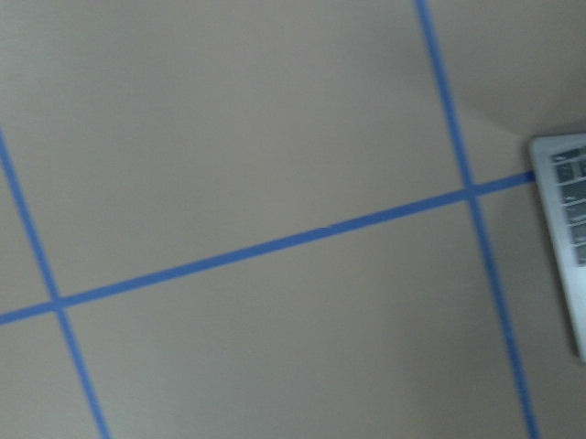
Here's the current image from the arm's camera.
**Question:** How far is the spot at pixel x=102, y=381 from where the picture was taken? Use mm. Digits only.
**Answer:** 410

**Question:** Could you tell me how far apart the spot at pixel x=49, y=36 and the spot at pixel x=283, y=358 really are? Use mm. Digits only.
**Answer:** 364

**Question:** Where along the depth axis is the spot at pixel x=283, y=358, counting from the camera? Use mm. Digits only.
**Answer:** 401

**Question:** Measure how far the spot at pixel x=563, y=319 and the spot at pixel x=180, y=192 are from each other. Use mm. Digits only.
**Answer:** 371

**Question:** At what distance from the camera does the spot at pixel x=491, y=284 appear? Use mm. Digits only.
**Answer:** 389

